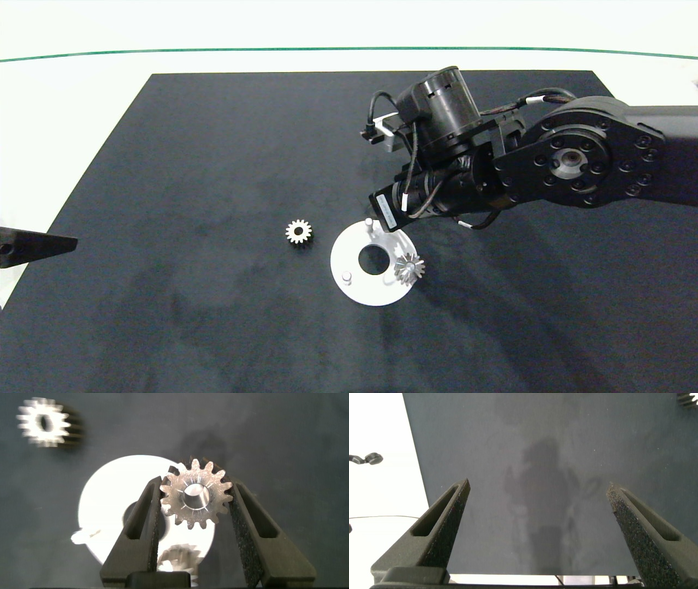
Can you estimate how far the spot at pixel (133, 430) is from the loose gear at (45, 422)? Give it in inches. 3.1 inches.
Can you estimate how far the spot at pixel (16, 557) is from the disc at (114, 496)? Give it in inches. 6.3 inches.
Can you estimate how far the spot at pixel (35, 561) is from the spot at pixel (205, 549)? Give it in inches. 8.2 inches.
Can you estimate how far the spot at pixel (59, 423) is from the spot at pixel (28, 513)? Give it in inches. 4.8 inches.
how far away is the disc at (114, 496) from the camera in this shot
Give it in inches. 7.4 inches.
